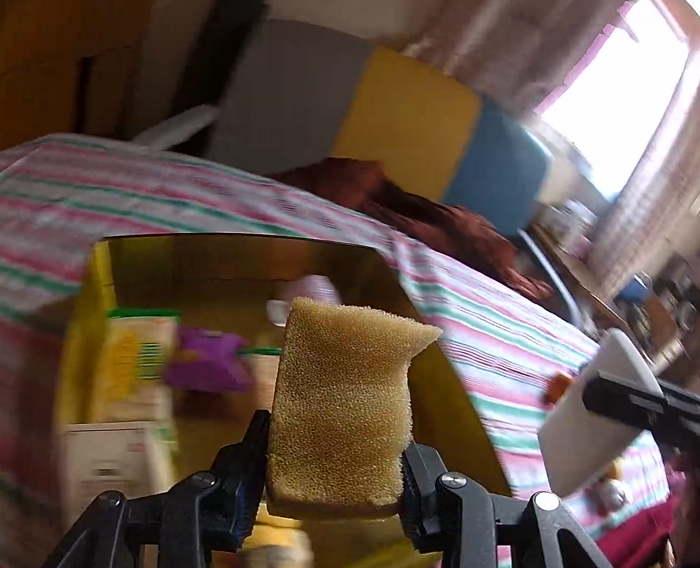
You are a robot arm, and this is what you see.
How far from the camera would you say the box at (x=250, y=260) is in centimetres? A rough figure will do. 30
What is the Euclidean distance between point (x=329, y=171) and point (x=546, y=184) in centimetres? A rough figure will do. 127
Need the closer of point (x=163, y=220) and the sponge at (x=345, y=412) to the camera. sponge at (x=345, y=412)
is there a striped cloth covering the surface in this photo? yes, the surface is covered with a striped cloth.
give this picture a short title gripper holding a sponge over a bin
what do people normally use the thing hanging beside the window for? it's a curtain, used to block light and give some privacy.
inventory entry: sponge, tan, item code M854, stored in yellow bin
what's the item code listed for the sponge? M854
